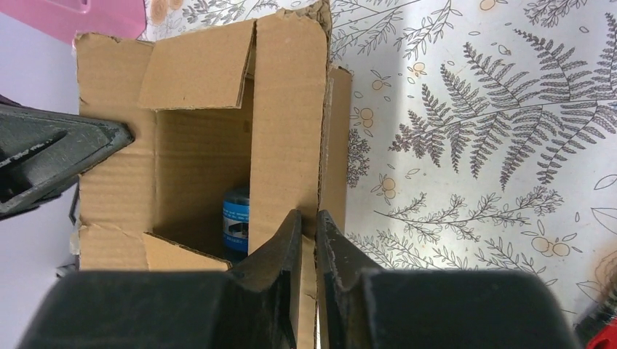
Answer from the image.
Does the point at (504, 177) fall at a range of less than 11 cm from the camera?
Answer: no
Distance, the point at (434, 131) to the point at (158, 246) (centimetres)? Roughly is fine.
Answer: Around 21 cm, point to point.
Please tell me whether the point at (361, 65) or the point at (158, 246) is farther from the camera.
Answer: The point at (361, 65), I'd say.
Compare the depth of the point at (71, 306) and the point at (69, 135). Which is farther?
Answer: The point at (69, 135) lies farther out.
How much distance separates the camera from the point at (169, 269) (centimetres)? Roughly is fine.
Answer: Somewhere near 21 cm.
